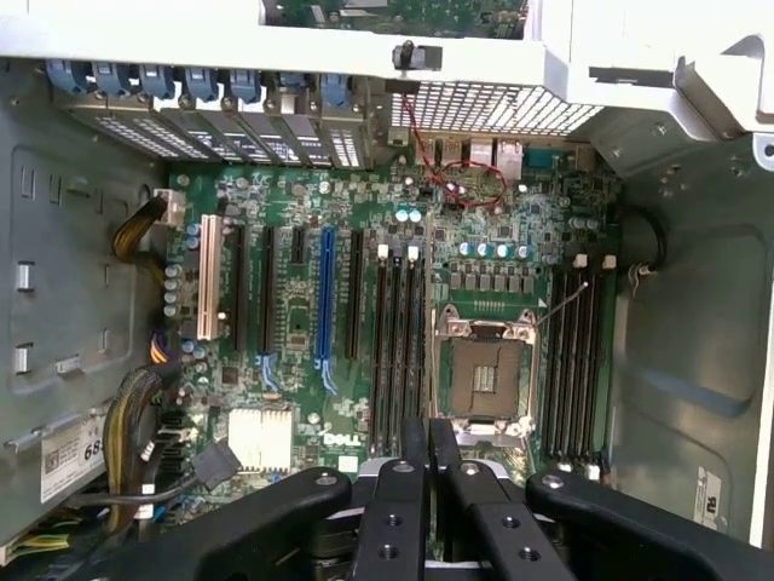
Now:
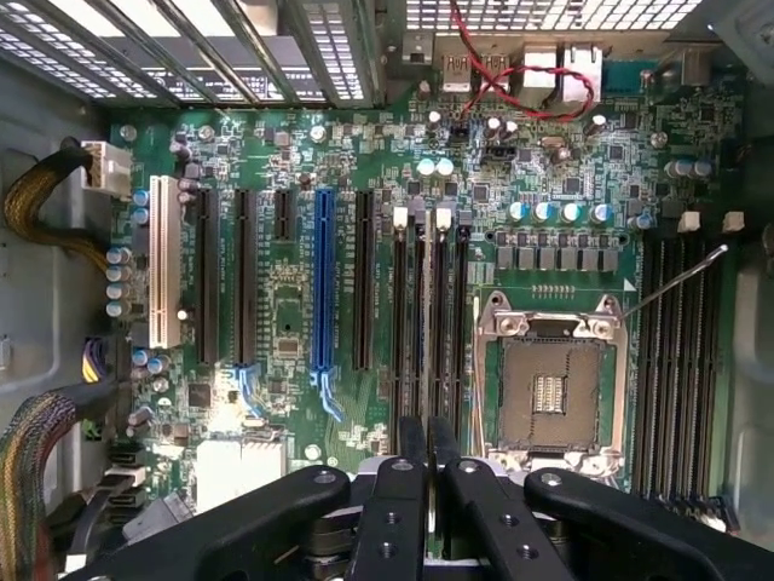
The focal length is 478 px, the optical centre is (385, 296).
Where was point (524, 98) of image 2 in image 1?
[471, 172]
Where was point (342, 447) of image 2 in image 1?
[335, 415]
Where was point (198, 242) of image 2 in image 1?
[235, 263]
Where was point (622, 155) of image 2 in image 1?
[539, 211]
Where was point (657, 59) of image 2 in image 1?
[561, 149]
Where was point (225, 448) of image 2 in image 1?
[249, 414]
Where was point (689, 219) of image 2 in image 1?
[580, 259]
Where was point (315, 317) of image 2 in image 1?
[318, 320]
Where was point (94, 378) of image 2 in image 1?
[163, 359]
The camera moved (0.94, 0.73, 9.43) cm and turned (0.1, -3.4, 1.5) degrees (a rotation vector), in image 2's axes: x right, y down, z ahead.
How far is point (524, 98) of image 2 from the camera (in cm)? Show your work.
Match in image 1: (471, 172)
Lens distortion: small
Corrected for the turn = (471, 172) rotated by (-0.1, 3.4, -1.5) degrees = (497, 169)
Parallax in y = 169 - 98 = 71 px
Pixels from centre = 169 - 296 = -127 px
Depth = (focal length · move down - pixels from centre · move ahead) / parallax = (478 · 0.73 - (-127) · 9.43) / 71 = (348.94 - (-1197.61)) / 71 = 1546.55 / 71 = 21.8 cm
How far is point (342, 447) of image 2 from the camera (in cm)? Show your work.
Match in image 1: (335, 415)
Lens distortion: small
Corrected for the turn = (335, 415) rotated by (-0.1, 3.4, -1.5) degrees = (367, 416)
Parallax in y = 416 - 447 = -31 px
Pixels from centre = 416 - 296 = 120 px
Depth = (focal length · move down - pixels from centre · move ahead) / parallax = (478 · 0.73 - 120 · 9.43) / (-31) = (348.94 - 1131.6) / (-31) = -782.66 / (-31) = 25.2 cm
